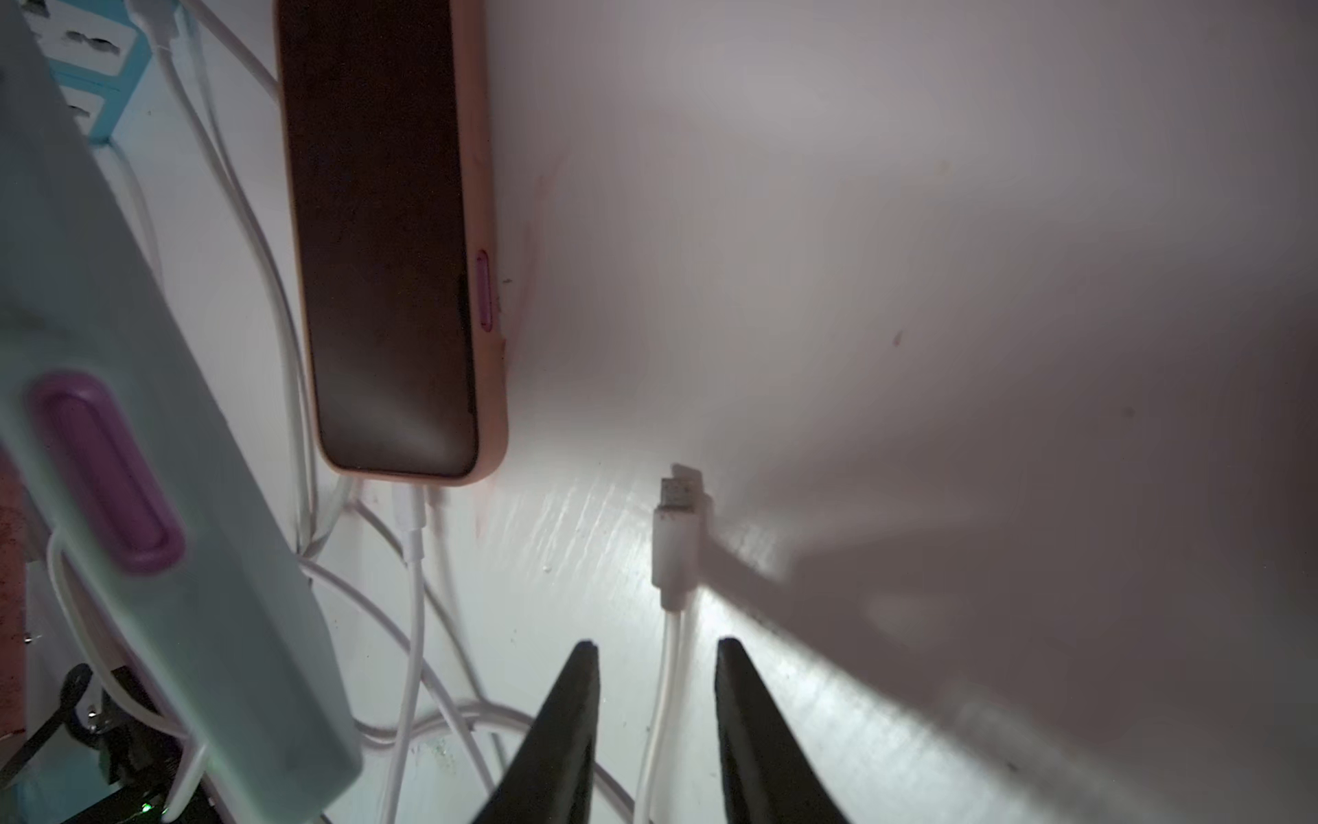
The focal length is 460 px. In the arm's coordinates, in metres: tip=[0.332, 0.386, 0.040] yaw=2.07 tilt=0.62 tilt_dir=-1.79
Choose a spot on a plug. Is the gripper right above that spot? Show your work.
Plug: at (677, 551)
Where the gripper would land: (696, 618)
Offset right in the image ~ -0.003 m
Offset up in the image ~ 0.018 m
Image right, in the arm's axes = (cos(yaw), sin(yaw)) = (cos(2.07), sin(2.07)) = (-0.479, 0.878)
Image up, in the arm's axes = (-sin(yaw), cos(yaw)) = (-0.878, -0.479)
Move = offset right * image right + offset up * image up = -0.003 * (-0.479, 0.878) + 0.018 * (-0.878, -0.479) = (-0.014, -0.011) m
Target = tip + move = (0.332, 0.386) + (-0.014, -0.011) = (0.318, 0.375) m
Length of the move = sqrt((-0.014)**2 + (-0.011)**2) = 0.018 m
Lined up (within 0.02 m)? 0.018 < 0.02, so yes
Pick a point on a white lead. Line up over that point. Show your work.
White lead: at (410, 544)
Where the gripper would land: (696, 618)
Offset right in the image ~ -0.101 m
Offset up in the image ~ 0.003 m
Image right, in the arm's axes = (cos(yaw), sin(yaw)) = (cos(2.07), sin(2.07)) = (-0.479, 0.878)
Image up, in the arm's axes = (-sin(yaw), cos(yaw)) = (-0.878, -0.479)
Move = offset right * image right + offset up * image up = -0.101 * (-0.479, 0.878) + 0.003 * (-0.878, -0.479) = (0.046, -0.090) m
Target = tip + move = (0.332, 0.386) + (0.046, -0.090) = (0.378, 0.296) m
Length of the move = sqrt(0.046**2 + (-0.090)**2) = 0.101 m
Lined up to begin with (within 0.02 m)? 0.101 >= 0.02, so no
